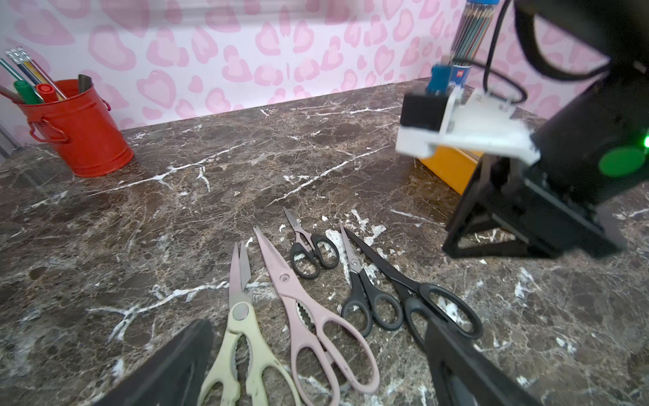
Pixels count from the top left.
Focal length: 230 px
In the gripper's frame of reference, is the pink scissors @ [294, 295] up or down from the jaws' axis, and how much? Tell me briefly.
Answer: It's 10.3 centimetres down.
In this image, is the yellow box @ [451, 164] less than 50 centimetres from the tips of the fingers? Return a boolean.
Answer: True
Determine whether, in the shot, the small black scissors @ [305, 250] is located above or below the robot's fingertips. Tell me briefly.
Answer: The small black scissors @ [305, 250] appears above the robot's fingertips in the shot.
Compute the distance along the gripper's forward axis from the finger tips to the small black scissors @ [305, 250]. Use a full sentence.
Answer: Counting only the direction the gripper points, the small black scissors @ [305, 250] are ahead of the jaw tips by 16.6 centimetres.
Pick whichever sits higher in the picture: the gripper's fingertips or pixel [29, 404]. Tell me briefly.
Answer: The gripper's fingertips are higher in the picture.
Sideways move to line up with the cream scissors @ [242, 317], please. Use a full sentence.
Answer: The left/right displacement of the cream scissors @ [242, 317] relative to the tool tip is 7.4 centimetres to the left.
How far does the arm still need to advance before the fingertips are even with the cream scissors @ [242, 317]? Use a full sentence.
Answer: Measured along the approach axis, the fingertips are short of the cream scissors @ [242, 317] by 8.8 centimetres.
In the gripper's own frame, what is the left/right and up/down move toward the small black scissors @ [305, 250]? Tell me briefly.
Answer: It's 1.5 centimetres to the left and 9.0 centimetres down.
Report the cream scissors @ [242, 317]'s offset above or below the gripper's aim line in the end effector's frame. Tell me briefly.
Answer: It's 10.7 centimetres down.
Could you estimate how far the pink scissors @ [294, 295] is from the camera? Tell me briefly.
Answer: The depth of the pink scissors @ [294, 295] is 24.0 centimetres.
